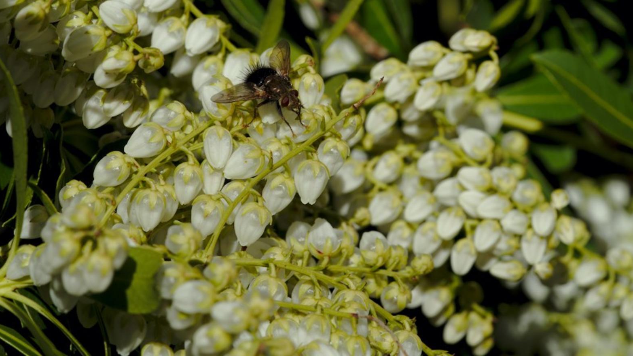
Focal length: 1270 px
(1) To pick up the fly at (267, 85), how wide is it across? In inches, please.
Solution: Approx. 0.5 in.
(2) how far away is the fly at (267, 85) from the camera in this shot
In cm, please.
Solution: Approx. 18.6 cm.
